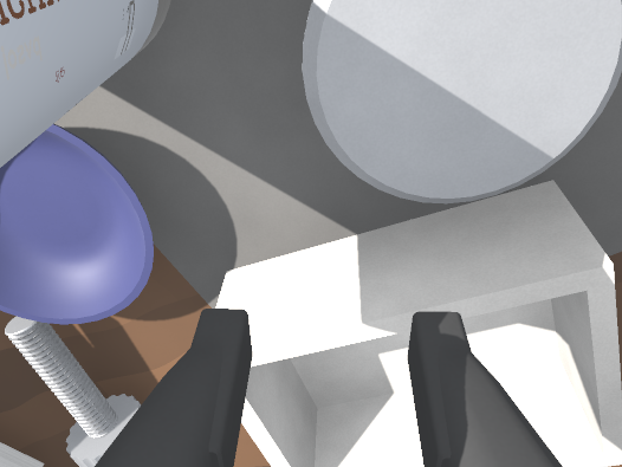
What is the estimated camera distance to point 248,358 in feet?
0.319

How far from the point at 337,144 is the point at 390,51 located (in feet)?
0.096

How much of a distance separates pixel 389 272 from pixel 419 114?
0.059 m

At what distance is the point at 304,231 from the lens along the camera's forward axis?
0.690 feet

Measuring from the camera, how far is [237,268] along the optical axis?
222 millimetres

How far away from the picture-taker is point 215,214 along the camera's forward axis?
208 mm

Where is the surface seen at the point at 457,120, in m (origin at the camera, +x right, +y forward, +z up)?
(0.040, 0.146, 0.031)

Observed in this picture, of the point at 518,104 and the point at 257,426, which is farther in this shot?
the point at 257,426

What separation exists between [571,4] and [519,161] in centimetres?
4.2

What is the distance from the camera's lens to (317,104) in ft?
0.483

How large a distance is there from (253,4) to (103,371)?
0.629 feet

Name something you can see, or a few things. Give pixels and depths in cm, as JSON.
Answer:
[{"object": "bin", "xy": [375, 290], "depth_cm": 17.8}, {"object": "can", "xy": [461, 71], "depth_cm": 13.9}, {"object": "bolt", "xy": [72, 391], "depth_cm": 23.4}, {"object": "bowl", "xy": [49, 235], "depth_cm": 21.3}]

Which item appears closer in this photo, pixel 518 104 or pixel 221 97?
pixel 518 104

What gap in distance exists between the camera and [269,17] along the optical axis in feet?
0.550

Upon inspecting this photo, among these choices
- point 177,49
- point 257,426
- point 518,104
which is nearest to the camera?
point 518,104

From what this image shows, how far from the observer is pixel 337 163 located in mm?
194

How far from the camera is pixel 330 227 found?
0.209m

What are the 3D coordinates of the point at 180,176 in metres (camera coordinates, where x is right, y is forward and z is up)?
(-0.050, 0.200, 0.021)
